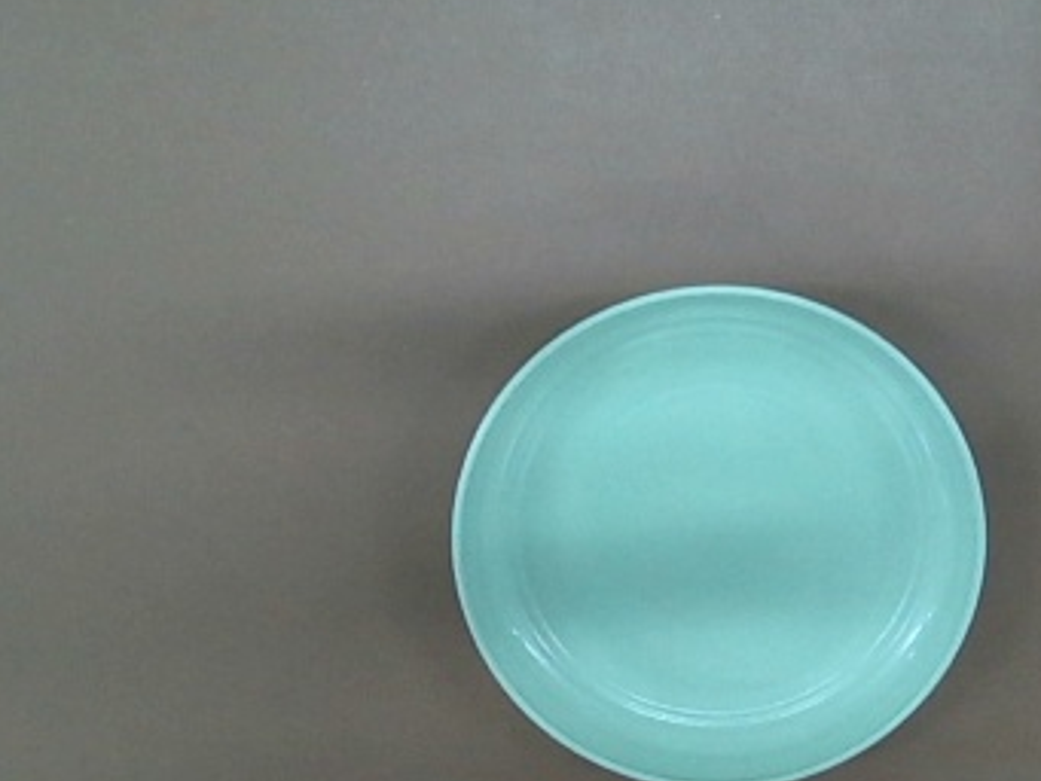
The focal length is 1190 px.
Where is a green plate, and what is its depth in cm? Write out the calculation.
Position in the image: (721, 501)
Edge pixels: (453, 538), (984, 538)
Size in pixels = 984 - 453 = 531 px
True size ≈ 19.7 cm
Distance = focal length · true size / size in pixels = 1190 · 19.7 / 531 = 44.1 cm
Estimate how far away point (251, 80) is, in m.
0.424
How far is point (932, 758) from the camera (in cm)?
48.8
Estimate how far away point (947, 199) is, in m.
0.432
